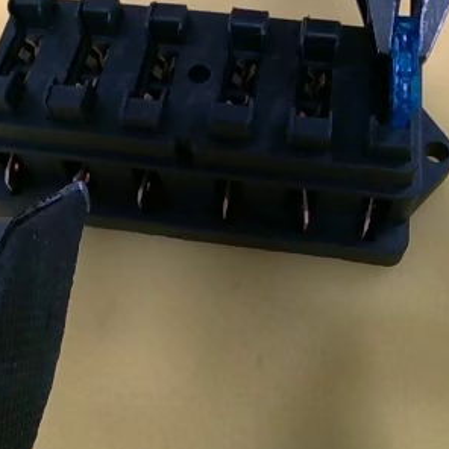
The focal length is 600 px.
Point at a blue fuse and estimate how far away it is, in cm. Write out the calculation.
Location: (405, 43)
Edge pixels: (405, 126), (407, 17)
Apparent size = √((407 − 405)² + (126 − 17)²) = 109 px
True size ≈ 2.1 cm
Depth = focal length × true size / apparent size = 600 × 2.1 / 109 = 11.6 cm
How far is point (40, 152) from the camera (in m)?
0.128
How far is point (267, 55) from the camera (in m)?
0.131
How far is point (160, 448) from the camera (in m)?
0.117
